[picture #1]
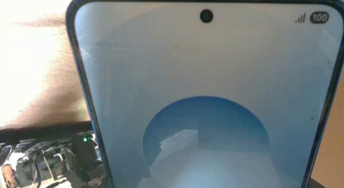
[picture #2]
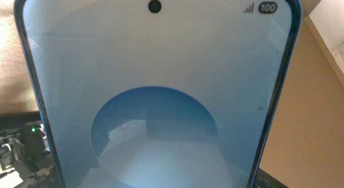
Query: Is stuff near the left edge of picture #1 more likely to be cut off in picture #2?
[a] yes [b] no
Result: [a]
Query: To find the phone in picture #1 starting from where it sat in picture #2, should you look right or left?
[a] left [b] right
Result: [b]
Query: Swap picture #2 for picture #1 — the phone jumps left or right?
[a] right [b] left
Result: [a]
